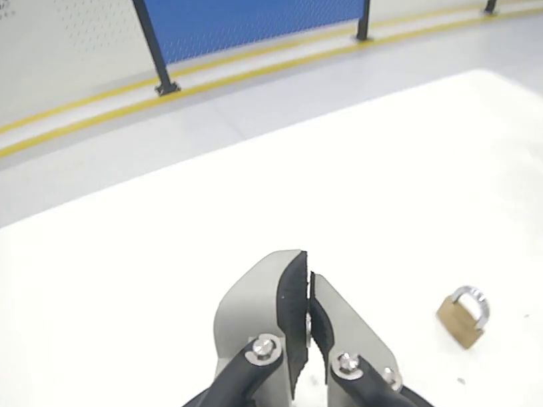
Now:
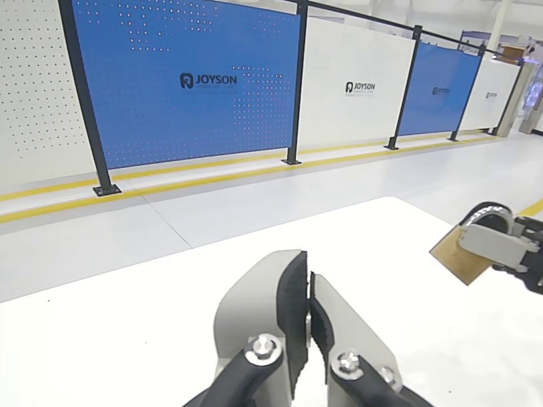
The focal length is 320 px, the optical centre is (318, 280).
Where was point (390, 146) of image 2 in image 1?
[488, 11]
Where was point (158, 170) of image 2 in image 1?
[217, 61]
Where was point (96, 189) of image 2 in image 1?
[157, 88]
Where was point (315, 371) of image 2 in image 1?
[367, 283]
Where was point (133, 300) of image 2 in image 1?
[180, 201]
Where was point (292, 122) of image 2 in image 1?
out of view
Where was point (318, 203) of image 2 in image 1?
[392, 90]
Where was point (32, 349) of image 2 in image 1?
[89, 251]
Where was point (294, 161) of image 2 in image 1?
[366, 37]
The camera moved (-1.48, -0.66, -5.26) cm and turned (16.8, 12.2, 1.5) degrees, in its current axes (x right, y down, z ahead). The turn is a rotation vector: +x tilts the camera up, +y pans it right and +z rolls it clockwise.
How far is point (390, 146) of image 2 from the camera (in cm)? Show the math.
Match in image 1: (488, 11)
Lens distortion: too large to triangulate
Estimated depth ≈ 349.4 cm
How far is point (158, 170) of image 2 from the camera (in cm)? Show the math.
Match in image 1: (217, 61)
Lens distortion: too large to triangulate
Estimated depth ≈ 215.2 cm
